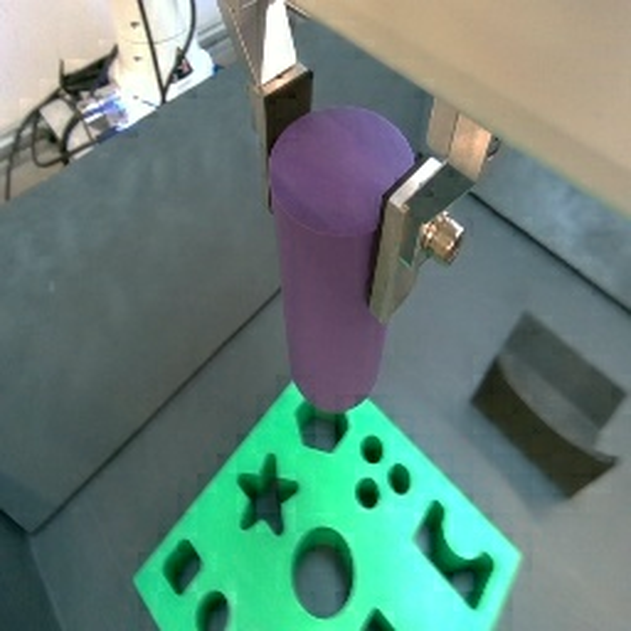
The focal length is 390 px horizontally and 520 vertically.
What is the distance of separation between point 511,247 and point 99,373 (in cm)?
54.2

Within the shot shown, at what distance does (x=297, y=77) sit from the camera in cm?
13.5

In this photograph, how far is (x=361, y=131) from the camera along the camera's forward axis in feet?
0.437

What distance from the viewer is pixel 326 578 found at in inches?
13.96

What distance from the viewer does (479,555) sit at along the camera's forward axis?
32.5 cm

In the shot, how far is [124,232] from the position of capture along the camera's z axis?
0.400m

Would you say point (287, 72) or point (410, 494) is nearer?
point (287, 72)

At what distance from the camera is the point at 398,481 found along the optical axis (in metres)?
0.367

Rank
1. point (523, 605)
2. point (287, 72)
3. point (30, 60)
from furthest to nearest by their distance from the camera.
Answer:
point (30, 60), point (523, 605), point (287, 72)

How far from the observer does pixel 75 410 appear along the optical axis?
1.233 feet

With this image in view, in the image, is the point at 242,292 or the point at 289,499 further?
the point at 242,292

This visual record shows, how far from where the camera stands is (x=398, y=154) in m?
0.129

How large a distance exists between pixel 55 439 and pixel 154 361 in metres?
0.106

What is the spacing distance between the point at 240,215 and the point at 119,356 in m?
0.185

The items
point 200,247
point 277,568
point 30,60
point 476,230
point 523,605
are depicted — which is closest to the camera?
point 277,568

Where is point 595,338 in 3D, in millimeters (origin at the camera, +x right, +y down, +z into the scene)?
(363, 20, 483)

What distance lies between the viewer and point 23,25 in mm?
660

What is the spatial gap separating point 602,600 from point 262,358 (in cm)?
37.7

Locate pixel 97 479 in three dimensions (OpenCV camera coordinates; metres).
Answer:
(-0.218, 0.125, 0.395)

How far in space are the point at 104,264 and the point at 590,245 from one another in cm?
64.0

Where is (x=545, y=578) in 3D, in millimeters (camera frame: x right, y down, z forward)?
(224, 184, 360)

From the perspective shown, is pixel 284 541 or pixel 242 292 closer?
pixel 284 541
